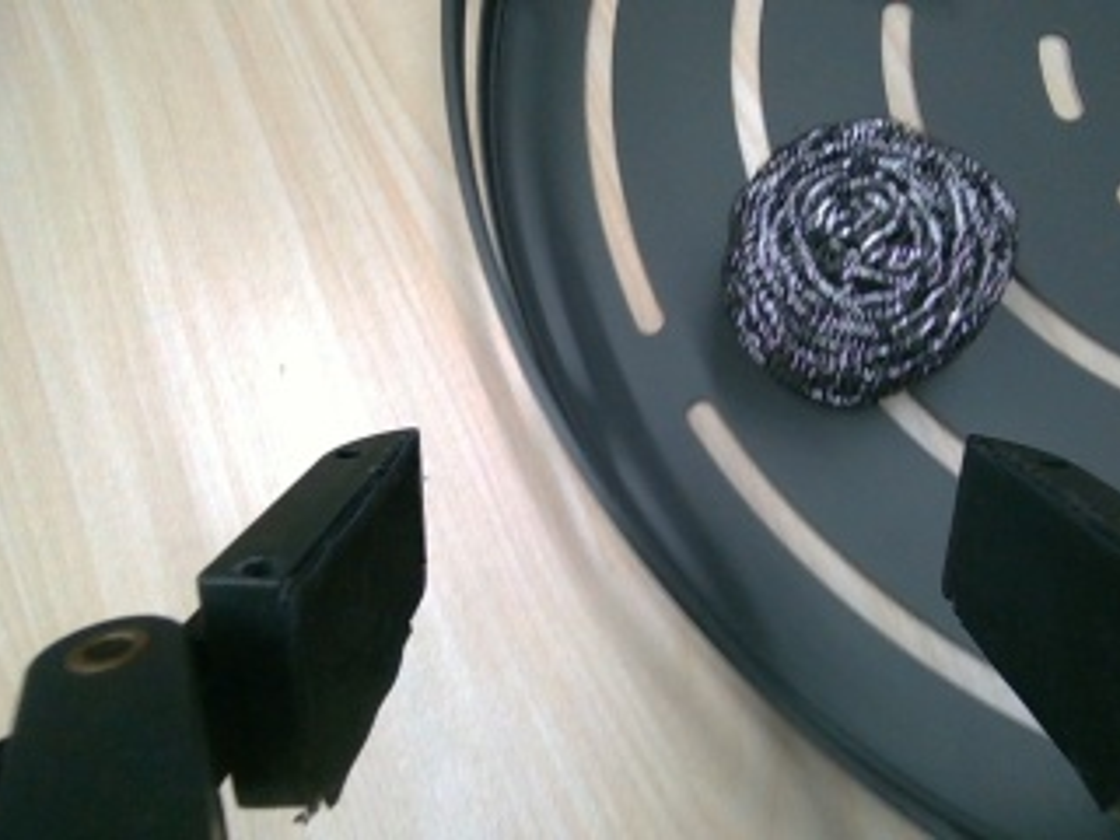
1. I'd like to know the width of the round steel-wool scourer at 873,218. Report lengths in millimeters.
Approximately 60 mm
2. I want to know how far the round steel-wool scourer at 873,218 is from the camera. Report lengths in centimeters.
Approximately 15.4 cm
